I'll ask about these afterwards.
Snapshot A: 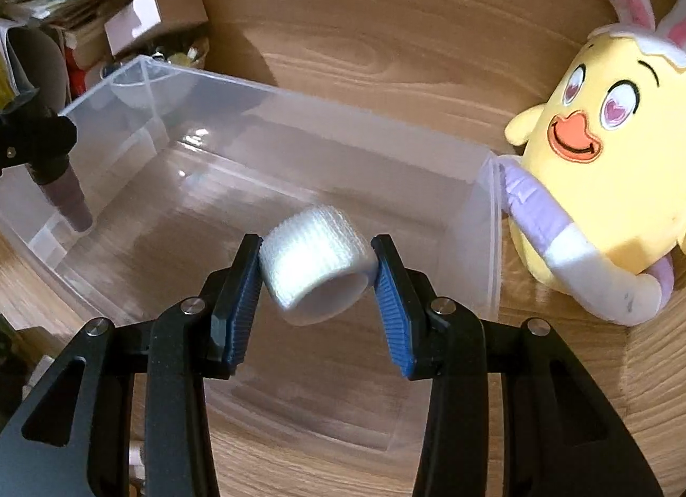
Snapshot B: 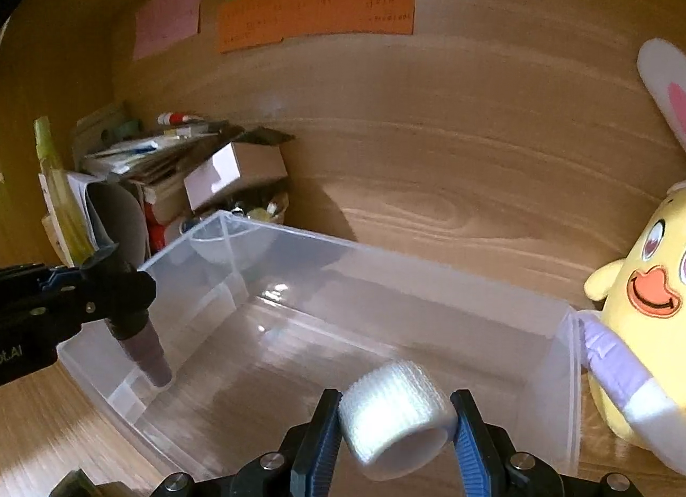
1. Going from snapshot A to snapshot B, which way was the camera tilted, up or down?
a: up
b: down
a
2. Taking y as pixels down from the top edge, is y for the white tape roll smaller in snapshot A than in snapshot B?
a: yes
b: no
a
